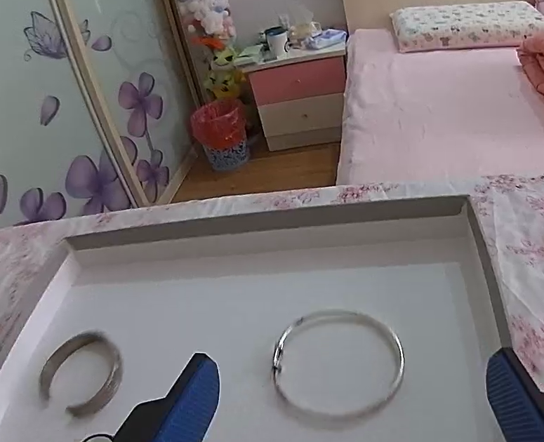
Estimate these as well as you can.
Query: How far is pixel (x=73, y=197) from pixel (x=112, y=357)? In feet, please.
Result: 4.3 feet
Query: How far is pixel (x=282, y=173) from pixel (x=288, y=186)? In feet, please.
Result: 0.4 feet
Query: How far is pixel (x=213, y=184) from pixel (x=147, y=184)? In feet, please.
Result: 1.1 feet
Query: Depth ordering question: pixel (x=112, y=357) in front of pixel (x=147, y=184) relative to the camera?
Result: yes
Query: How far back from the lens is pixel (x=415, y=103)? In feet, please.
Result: 3.8 feet
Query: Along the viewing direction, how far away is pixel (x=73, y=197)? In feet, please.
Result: 4.6 feet
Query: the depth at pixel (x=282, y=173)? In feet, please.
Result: 6.3 feet
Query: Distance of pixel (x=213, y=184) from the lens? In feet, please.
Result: 6.6 feet
